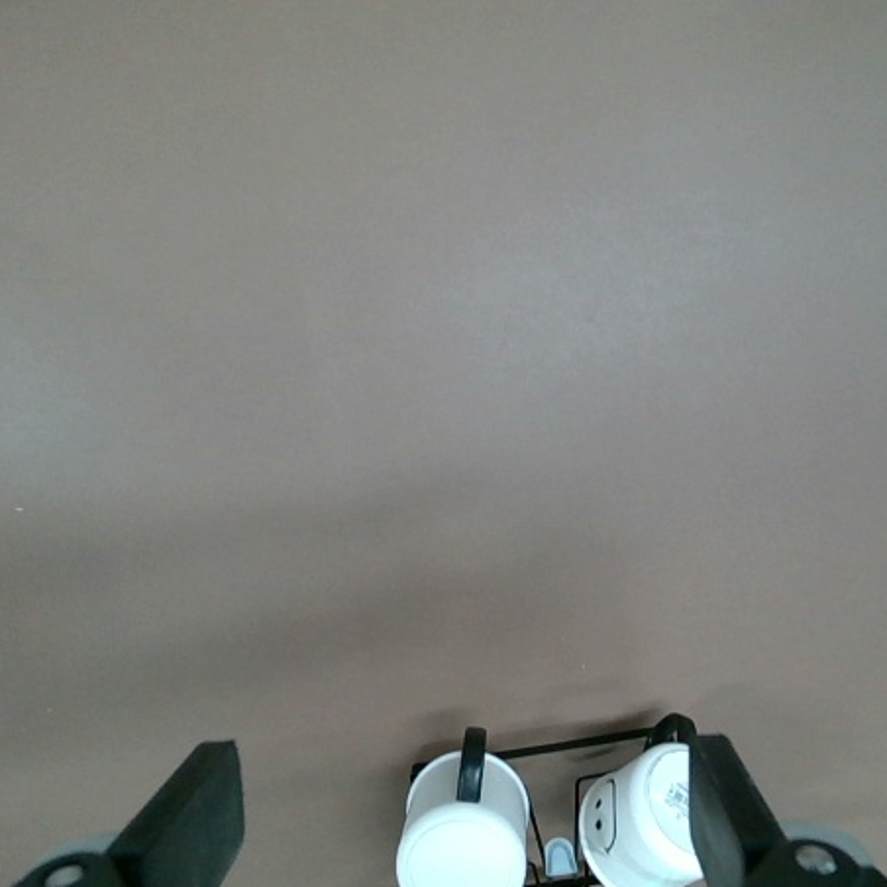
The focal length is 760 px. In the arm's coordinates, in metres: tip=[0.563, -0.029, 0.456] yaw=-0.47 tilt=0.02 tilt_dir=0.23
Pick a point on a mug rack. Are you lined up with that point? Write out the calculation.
Mug rack: pixel (552, 848)
Where the gripper would land: (491, 487)
Error right in the picture: about 0.040 m
Error up in the picture: about -0.235 m
Picture right, in the arm's axes = (cos(yaw), sin(yaw)) = (cos(-0.47), sin(-0.47)) = (0.892, -0.453)
Picture up, in the arm's axes = (-sin(yaw), cos(yaw)) = (0.453, 0.892)
Move = error right * picture right + error up * picture up = 0.040 * (0.892, -0.453) + (-0.235) * (0.453, 0.892) = (-0.071, -0.228) m
Goal = tip + move = (0.563, -0.029) + (-0.071, -0.228) = (0.492, -0.257) m
Distance to move = sqrt((-0.071)^2 + (-0.228)^2) = 0.239 m
Lined up (within 0.02 m)? 0.239 >= 0.02, so no
